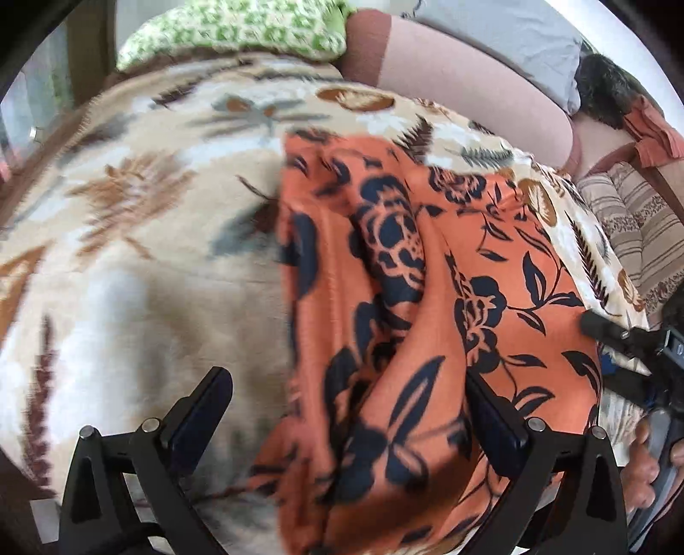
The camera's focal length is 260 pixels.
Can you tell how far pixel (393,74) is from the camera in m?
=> That's 0.422 m.
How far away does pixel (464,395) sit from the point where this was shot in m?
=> Maybe 0.087 m.
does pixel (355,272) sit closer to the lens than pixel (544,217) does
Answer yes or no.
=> Yes.
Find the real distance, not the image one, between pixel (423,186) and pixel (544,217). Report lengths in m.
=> Straight line: 0.322 m.
